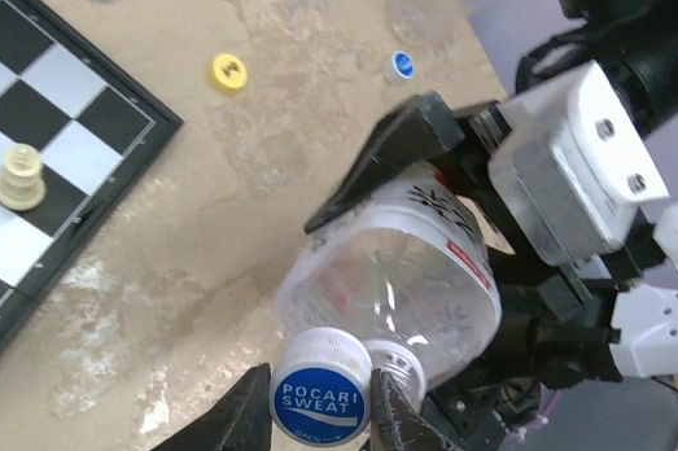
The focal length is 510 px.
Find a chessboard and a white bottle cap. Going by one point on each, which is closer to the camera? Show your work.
Chessboard: at (12, 75), depth ~ 29.9 cm
White bottle cap: at (320, 380), depth ~ 12.8 cm
Comparison: 12.8 < 29.9
Answer: white bottle cap
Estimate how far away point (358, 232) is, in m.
0.192
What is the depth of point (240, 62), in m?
0.404
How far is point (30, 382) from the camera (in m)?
0.301
